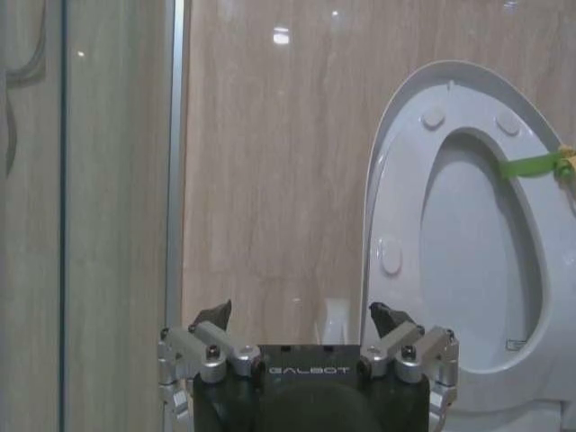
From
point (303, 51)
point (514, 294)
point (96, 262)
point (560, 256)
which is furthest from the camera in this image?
point (303, 51)

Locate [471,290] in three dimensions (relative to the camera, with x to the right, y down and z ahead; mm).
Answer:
(312, 91, 502)

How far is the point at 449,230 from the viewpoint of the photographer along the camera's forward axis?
1.671 feet

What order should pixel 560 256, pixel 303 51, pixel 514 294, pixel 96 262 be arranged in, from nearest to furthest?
pixel 560 256
pixel 514 294
pixel 96 262
pixel 303 51

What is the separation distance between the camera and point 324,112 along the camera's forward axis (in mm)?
742

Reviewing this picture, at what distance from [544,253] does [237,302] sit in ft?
2.01

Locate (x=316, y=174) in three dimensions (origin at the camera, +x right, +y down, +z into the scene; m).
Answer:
(0.065, -0.087, 0.744)

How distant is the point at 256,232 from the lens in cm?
73.5

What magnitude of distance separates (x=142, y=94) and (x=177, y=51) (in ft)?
0.38

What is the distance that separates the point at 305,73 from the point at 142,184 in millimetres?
443

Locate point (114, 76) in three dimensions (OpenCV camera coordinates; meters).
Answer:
(-0.428, -0.263, 0.708)

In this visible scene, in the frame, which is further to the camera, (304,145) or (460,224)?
(304,145)

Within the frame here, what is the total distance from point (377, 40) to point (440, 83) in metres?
0.27

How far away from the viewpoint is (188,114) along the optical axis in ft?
2.38

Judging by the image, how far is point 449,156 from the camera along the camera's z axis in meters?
0.51

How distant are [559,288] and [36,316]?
1.06 metres

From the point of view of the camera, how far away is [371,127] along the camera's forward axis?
0.75 meters

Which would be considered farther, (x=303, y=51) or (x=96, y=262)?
(x=303, y=51)

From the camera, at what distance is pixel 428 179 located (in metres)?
0.51

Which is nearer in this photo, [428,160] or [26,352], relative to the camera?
[428,160]

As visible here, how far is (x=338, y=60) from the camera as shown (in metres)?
0.74

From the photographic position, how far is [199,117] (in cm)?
72.7

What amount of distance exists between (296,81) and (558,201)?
1.805ft
